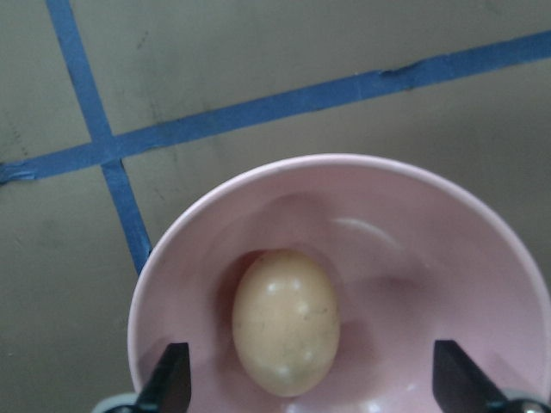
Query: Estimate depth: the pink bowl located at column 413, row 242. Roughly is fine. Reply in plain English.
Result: About 15 cm from the camera.
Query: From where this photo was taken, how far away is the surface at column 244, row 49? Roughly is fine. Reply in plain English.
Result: Depth: 16 cm.
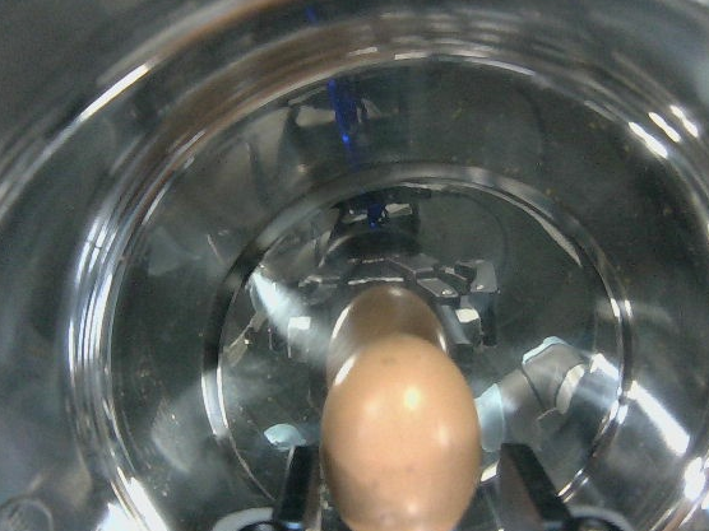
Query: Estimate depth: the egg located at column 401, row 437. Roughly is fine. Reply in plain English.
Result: About 13 cm from the camera.
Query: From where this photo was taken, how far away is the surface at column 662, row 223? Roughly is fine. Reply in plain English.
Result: Depth: 17 cm.
